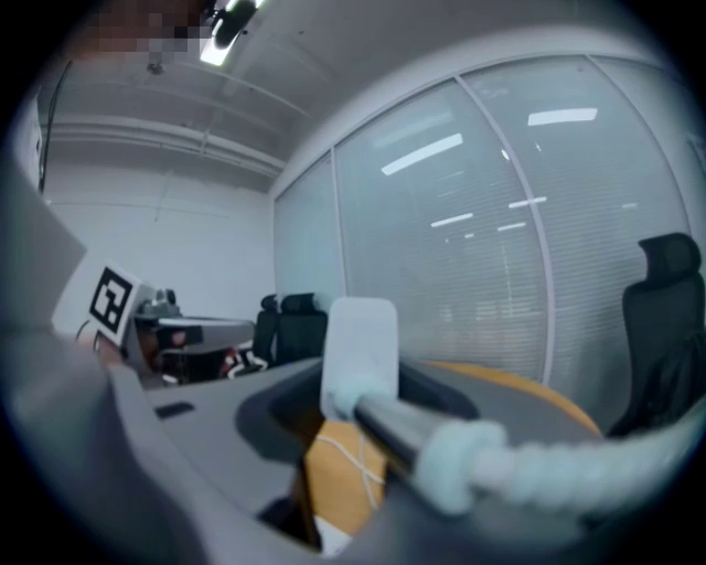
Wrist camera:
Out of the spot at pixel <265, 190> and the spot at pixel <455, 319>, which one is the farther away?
spot at pixel <265, 190>

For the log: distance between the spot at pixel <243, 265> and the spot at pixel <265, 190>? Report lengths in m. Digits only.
1.14

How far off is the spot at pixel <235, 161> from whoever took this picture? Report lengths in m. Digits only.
1.41

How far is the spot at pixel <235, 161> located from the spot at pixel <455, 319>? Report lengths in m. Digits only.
2.50

